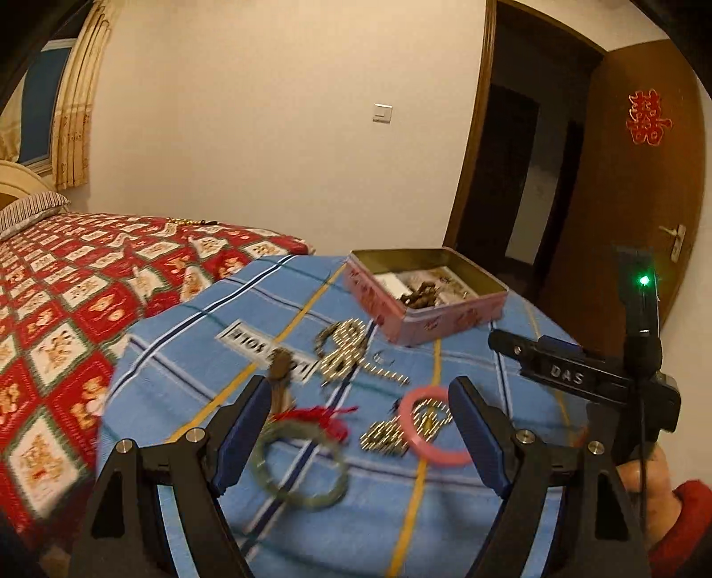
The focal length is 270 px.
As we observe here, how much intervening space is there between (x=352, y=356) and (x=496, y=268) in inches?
121.44

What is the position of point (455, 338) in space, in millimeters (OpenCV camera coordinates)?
(117, 39, 320)

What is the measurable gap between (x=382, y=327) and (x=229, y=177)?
5.014ft

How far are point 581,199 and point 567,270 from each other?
45.5 centimetres

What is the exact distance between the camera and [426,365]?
0.886 feet

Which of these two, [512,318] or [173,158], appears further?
[173,158]

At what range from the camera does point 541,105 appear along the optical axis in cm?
189.1

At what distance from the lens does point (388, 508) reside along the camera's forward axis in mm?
136

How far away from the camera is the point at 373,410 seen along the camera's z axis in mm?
211

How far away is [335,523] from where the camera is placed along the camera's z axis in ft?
0.40

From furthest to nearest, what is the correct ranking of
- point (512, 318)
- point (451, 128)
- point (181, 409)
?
point (451, 128), point (512, 318), point (181, 409)

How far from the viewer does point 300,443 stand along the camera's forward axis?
0.562 feet

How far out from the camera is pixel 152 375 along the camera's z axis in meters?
0.17

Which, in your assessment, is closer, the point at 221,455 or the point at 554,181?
the point at 221,455

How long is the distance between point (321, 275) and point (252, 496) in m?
0.30

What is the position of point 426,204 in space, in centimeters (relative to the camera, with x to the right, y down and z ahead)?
(34.4, -52.2, 130.1)

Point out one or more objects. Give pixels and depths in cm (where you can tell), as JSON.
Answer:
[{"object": "pink bangle", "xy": [434, 424]}, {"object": "blue plaid cloth", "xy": [187, 338], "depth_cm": 21.4}, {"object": "red cord", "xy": [320, 415]}, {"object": "green bangle", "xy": [299, 466]}, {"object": "open pink tin", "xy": [423, 296], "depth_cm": 28.5}, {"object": "brown door", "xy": [641, 178]}]

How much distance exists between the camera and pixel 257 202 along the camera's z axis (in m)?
1.42
